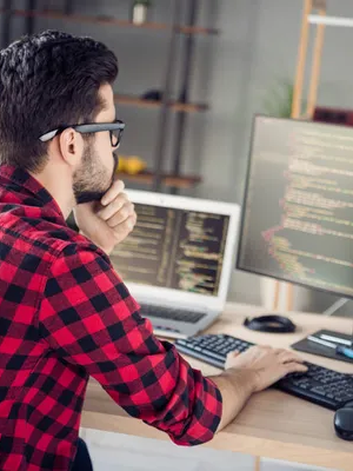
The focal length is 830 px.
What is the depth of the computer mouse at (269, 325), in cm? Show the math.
Opposite edges: (243, 323), (296, 325)
Real size: about 12.4 cm
Size in pixels = sqrt((296 - 243)^2 + (325 - 323)^2) = 53 px
Distance = focal length * real size / size in pixels = 830 * 12.4 / 53 = 194.2 cm
